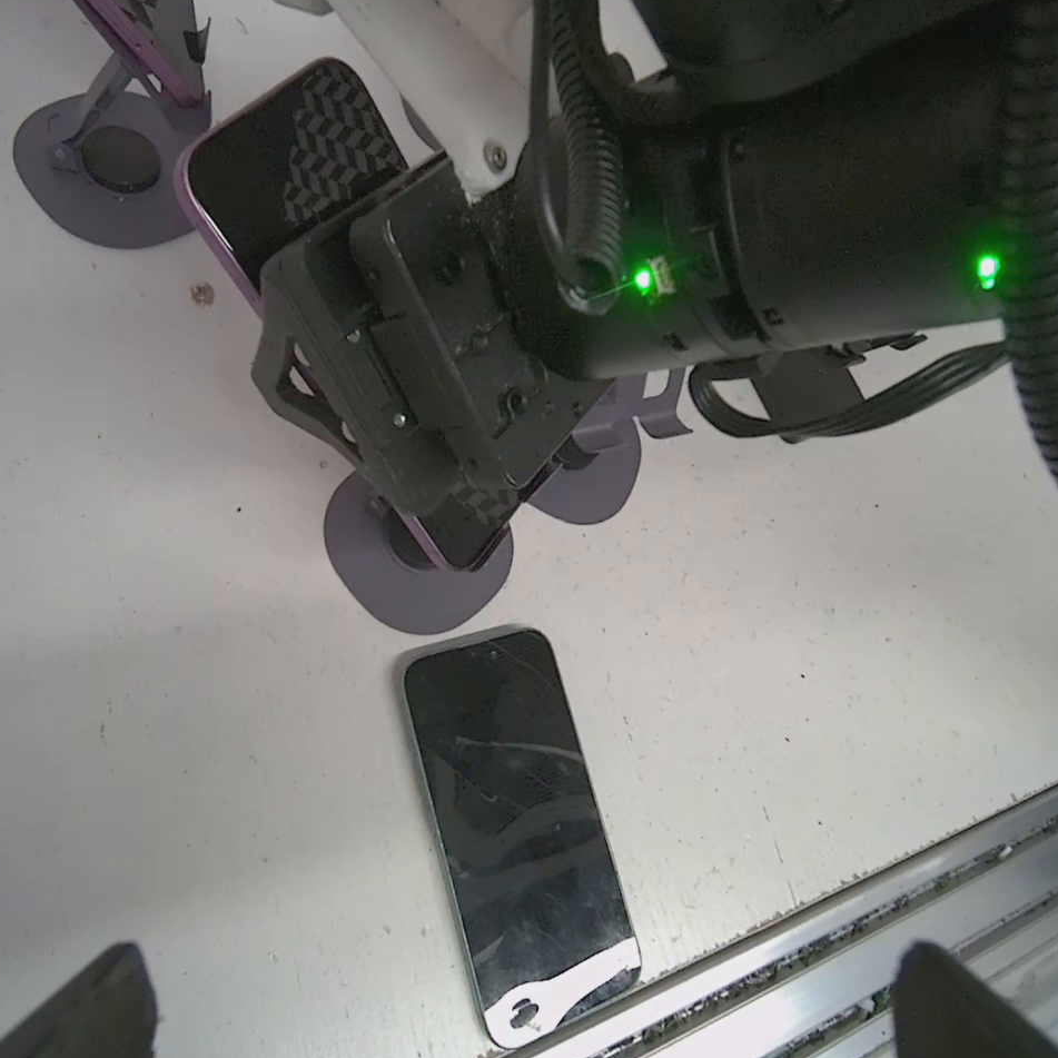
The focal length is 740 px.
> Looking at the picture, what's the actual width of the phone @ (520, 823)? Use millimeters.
69 mm
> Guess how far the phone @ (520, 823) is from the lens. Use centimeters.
31.3 cm
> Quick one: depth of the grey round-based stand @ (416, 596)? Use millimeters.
335 mm
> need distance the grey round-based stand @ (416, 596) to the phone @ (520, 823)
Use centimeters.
10.0 cm
